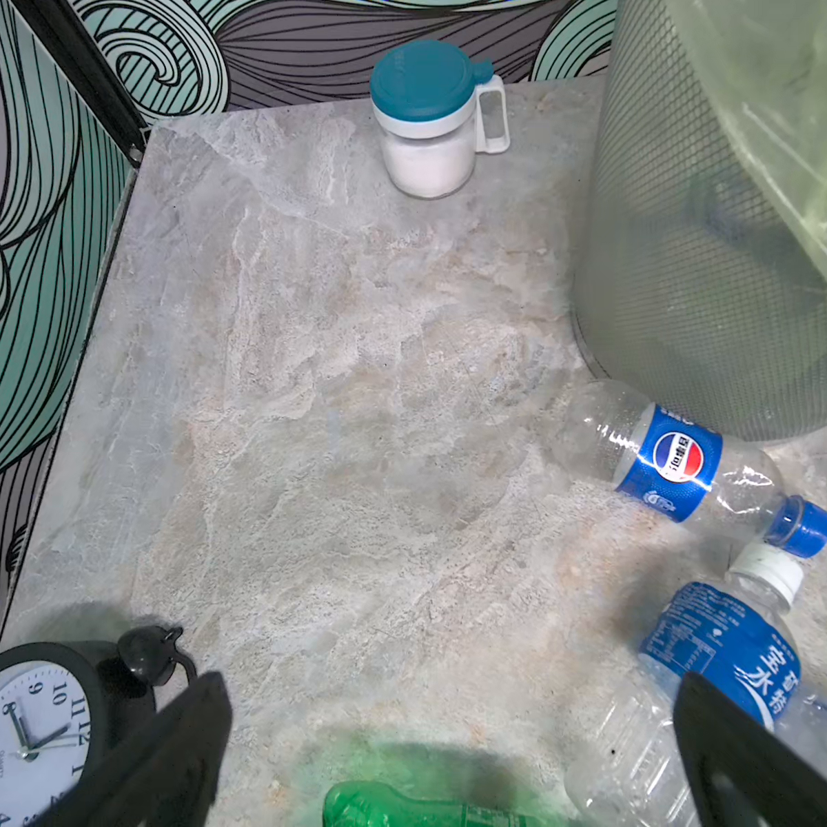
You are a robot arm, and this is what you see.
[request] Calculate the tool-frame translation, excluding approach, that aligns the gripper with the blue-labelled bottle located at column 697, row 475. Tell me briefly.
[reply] Move the gripper 14 centimetres right and 5 centimetres down.
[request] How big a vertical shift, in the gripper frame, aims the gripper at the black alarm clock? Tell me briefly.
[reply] Estimate: 16 centimetres down.
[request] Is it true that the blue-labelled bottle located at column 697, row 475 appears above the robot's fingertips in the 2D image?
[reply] Yes.
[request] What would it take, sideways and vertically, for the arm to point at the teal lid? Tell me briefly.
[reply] Move the gripper 1 centimetre left and 15 centimetres up.
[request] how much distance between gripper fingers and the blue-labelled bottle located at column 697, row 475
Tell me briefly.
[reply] Something like 22 centimetres.
